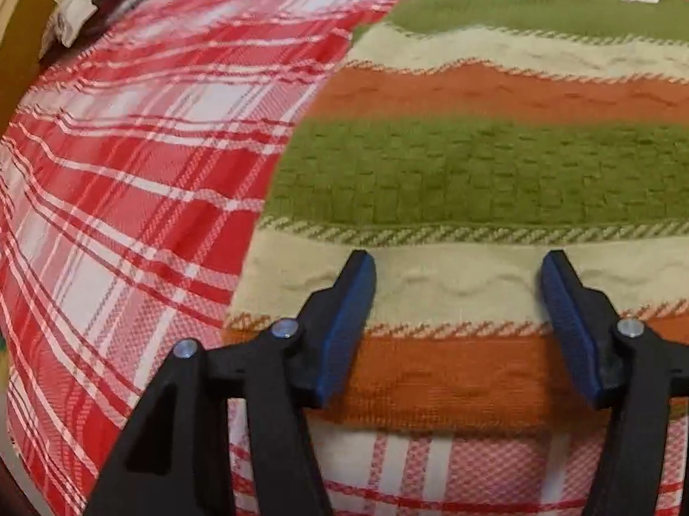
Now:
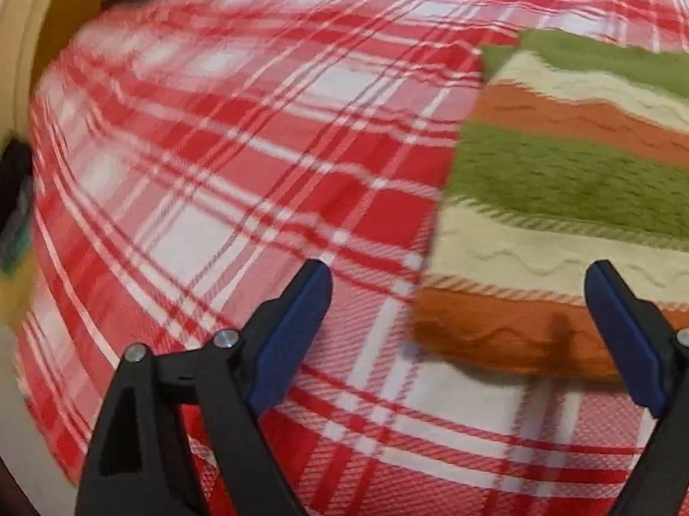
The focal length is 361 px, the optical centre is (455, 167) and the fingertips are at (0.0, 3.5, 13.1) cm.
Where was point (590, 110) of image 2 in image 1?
[452, 77]
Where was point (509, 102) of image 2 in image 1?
[348, 87]
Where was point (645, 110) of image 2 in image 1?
[532, 62]
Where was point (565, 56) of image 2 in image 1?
[433, 18]
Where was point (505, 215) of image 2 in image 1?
[328, 231]
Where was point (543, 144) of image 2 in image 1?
[381, 132]
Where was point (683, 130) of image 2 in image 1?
[587, 77]
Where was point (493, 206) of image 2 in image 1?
[312, 222]
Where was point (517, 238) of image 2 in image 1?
[341, 258]
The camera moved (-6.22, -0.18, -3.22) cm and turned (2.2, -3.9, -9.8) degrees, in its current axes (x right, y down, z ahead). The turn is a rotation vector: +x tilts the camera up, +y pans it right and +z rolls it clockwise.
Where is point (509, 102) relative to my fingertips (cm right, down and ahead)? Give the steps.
In image 1: (348, 87)
Lens distortion: small
With the camera's turn undone = (348, 87) rotated by (-2.2, 3.9, 9.8) degrees = (388, 88)
Disparity in x = 388 − 509 = -121 px
Pixels from centre = 388 − 455 = -67 px
Depth = (focal length × move right − pixels from centre × move ahead) ÷ disparity = (361 × (-6.22) − (-67) × (-3.22)) ÷ (-121) = (-2245.42 − 215.74) ÷ (-121) = -2461.16 ÷ (-121) = 20.3 cm
Right of the camera = (x − centre x) × depth ÷ focal length = (509 − 455) × 20.3 ÷ 361 = 3.0 cm
Down from the camera = (y − centre y) × depth ÷ focal length = (102 − 167) × 20.3 ÷ 361 = -3.7 cm
Offset = (right, down, depth) − fingertips = (3.0, -3.7, 20.3) − (0.0, 3.5, 13.1) = (3.0, -7.2, 7.2) cm
Would closing now pinch that exact spot? no
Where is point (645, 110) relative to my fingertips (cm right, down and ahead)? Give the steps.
In image 1: (532, 62)
Lens distortion: too large to triangulate
Estimated depth ≈ 20.3 cm
Right of the camera ≈ 12.0 cm
Down from the camera ≈ -3.6 cm
Offset = (right, down, depth) − fingertips = (12.0, -3.6, 20.3) − (0.0, 3.5, 13.1) = (12.0, -7.1, 7.2) cm
Would closing now pinch that exact spot? no
